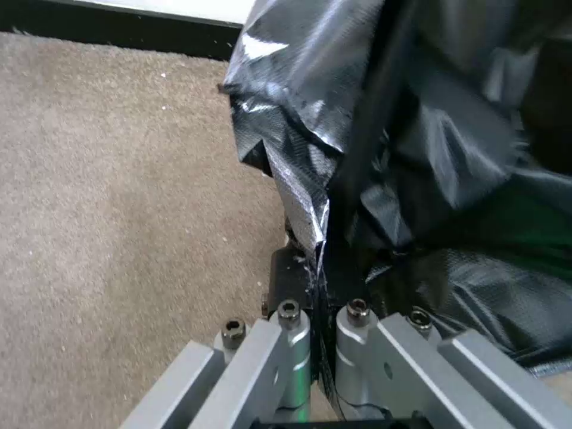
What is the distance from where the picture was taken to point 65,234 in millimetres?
345

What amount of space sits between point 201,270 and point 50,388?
0.536 ft

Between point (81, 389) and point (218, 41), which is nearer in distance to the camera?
point (81, 389)

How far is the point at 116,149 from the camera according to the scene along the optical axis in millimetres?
411

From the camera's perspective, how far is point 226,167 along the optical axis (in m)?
0.429

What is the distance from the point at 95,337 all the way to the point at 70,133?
0.788 ft

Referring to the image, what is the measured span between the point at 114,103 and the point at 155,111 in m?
0.062

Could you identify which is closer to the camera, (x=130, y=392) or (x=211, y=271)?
(x=130, y=392)

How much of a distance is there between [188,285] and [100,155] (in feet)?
0.659

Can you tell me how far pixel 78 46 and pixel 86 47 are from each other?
1.2cm

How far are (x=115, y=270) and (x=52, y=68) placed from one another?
0.311 meters

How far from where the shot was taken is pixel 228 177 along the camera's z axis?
422 millimetres

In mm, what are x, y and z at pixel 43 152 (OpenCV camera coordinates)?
(-328, -66, 390)

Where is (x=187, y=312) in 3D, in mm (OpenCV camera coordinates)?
(-110, 81, 327)

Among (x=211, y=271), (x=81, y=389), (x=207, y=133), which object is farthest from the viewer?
(x=207, y=133)

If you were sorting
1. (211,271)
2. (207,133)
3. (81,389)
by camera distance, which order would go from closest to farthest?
1. (81,389)
2. (211,271)
3. (207,133)

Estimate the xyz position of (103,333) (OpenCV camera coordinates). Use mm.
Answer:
(-192, 92, 303)

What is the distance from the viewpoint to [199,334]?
12.55 inches

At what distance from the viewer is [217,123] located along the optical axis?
467 millimetres

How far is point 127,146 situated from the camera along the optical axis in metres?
0.417

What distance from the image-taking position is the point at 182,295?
1.099ft

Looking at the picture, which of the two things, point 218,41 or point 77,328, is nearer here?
point 77,328

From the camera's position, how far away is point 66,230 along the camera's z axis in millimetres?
347
